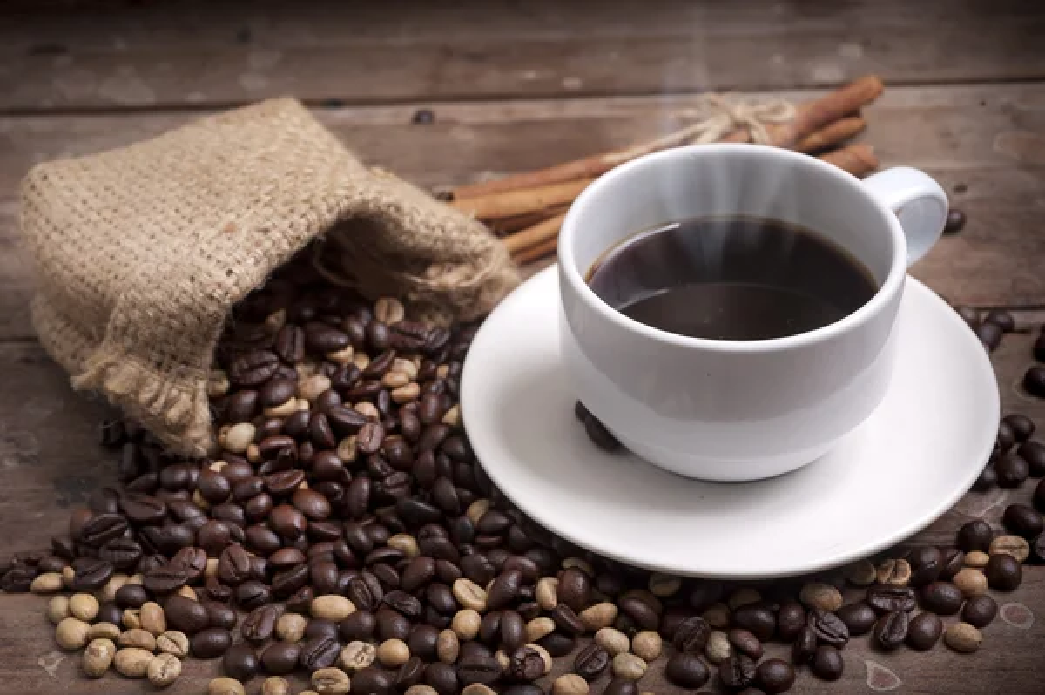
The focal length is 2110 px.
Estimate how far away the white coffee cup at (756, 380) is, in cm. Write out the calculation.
Edge pixels: (558, 235), (942, 235)
Real size ~ 10.0 cm
Size in pixels = 942 - 558 = 384 px
Distance = focal length * real size / size in pixels = 2110 * 10.0 / 384 = 54.9 cm
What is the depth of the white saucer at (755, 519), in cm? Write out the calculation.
Edge pixels: (460, 418), (999, 432)
Real size ~ 14.6 cm
Size in pixels = sqrt((999 - 460)**2 + (432 - 418)**2) = 539 px
Distance = focal length * real size / size in pixels = 2110 * 14.6 / 539 = 57.2 cm
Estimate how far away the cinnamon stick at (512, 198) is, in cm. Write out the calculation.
Edge pixels: (450, 204), (590, 182)
Real size ~ 4.7 cm
Size in pixels = sqrt((590 - 450)**2 + (204 - 182)**2) = 142 px
Distance = focal length * real size / size in pixels = 2110 * 4.7 / 142 = 69.8 cm
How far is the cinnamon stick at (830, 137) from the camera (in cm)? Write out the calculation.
Edge pixels: (797, 151), (865, 120)
Real size ~ 2.6 cm
Size in pixels = sqrt((865 - 797)**2 + (151 - 120)**2) = 75 px
Distance = focal length * real size / size in pixels = 2110 * 2.6 / 75 = 73.1 cm
